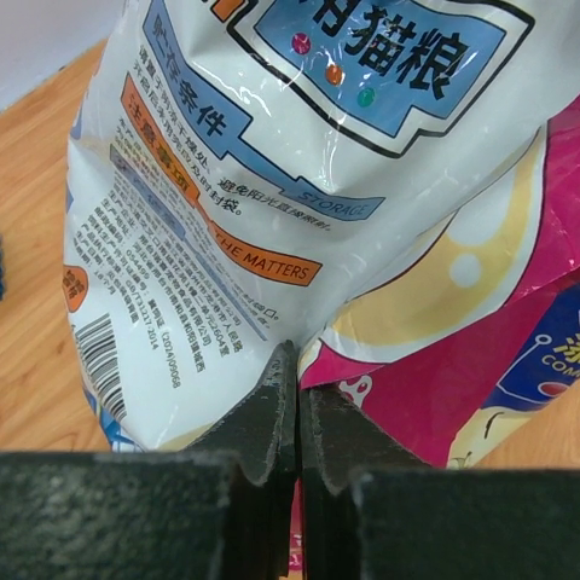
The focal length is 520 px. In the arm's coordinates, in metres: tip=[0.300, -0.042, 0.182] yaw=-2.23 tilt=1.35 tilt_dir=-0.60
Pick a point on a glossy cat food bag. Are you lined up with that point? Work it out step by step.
Glossy cat food bag: at (424, 186)
Going straight down, the gripper lands at: (299, 356)
Error right in the image ≈ 0.039 m
Error up in the image ≈ 0.016 m
Image right, in the arm's axes = (cos(yaw), sin(yaw)) = (cos(-2.23), sin(-2.23)) = (-0.612, -0.790)
Image up, in the arm's axes = (-sin(yaw), cos(yaw)) = (0.790, -0.612)
Move = error right × image right + error up × image up = 0.039 × (-0.612, -0.790) + 0.016 × (0.790, -0.612) = (-0.011, -0.041) m
Target = tip + move = (0.300, -0.042) + (-0.011, -0.041) = (0.289, -0.083) m
Distance to move = √((-0.011)² + (-0.041)²) = 0.042 m
Lined up (within 0.02 m)? 0.042 ≥ 0.02, so no
